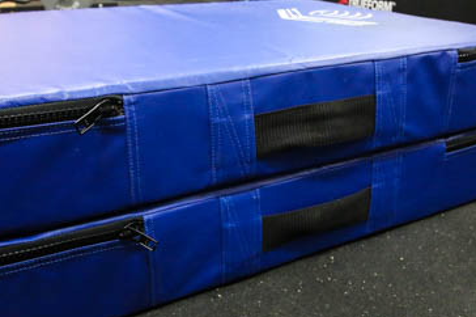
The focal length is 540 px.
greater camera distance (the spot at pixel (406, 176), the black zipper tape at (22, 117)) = spot at pixel (406, 176)
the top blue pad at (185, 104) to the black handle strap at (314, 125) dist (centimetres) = 19
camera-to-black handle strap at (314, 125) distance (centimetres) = 72
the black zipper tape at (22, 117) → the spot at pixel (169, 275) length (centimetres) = 27
